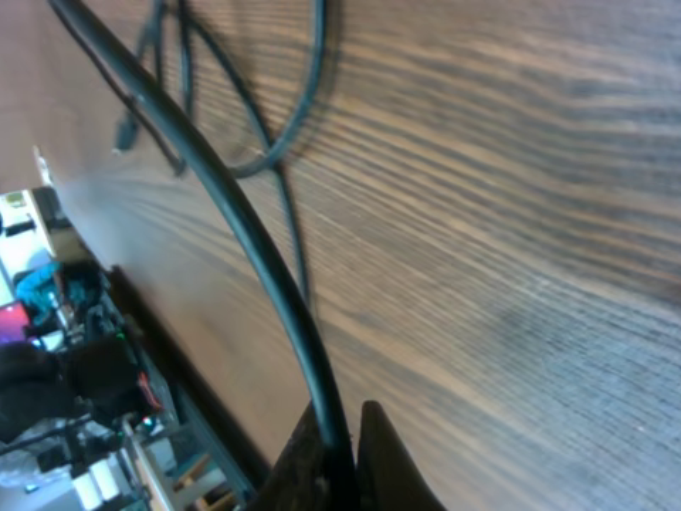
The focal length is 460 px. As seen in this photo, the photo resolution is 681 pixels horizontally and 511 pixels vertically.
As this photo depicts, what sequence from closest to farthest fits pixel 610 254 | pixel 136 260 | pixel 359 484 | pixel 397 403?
pixel 359 484 → pixel 610 254 → pixel 397 403 → pixel 136 260

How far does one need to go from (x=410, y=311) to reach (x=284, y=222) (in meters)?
0.07

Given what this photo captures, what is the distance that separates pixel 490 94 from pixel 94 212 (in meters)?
0.61

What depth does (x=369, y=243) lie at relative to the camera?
153 millimetres

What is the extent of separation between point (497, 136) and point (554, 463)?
0.09 metres

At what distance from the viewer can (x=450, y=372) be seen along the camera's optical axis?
14.2cm

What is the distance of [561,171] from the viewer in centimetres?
9.4

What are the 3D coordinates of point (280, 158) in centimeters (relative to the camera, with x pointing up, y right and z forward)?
(3.8, -2.4, 18.2)

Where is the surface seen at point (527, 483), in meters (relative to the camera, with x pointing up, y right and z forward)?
(-0.066, 0.054, 0.131)

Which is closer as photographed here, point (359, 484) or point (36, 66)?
point (359, 484)

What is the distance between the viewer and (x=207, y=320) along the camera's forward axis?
13.39 inches

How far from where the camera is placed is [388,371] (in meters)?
0.17

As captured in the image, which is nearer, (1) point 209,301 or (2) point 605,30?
(2) point 605,30

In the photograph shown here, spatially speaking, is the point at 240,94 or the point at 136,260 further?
the point at 136,260

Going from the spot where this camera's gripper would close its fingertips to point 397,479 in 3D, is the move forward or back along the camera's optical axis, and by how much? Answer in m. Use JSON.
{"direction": "back", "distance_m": 0.033}

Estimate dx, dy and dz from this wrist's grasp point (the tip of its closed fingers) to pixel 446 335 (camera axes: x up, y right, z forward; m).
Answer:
(0.010, 0.029, 0.044)

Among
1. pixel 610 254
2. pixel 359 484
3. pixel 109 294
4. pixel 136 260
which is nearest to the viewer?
pixel 359 484

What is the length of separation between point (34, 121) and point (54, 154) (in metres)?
0.14

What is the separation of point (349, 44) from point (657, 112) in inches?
3.26

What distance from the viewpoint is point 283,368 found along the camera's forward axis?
0.832ft

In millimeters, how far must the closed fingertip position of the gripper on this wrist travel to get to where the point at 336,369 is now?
109

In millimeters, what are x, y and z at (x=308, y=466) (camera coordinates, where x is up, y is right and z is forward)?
(-30, -4, 66)

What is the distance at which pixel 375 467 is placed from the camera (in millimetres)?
65

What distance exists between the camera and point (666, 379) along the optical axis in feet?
0.30

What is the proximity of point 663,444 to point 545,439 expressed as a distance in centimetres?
3.0

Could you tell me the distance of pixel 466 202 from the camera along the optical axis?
0.12m

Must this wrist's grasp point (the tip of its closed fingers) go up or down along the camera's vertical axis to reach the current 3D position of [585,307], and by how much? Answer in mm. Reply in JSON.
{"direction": "up", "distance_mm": 23}
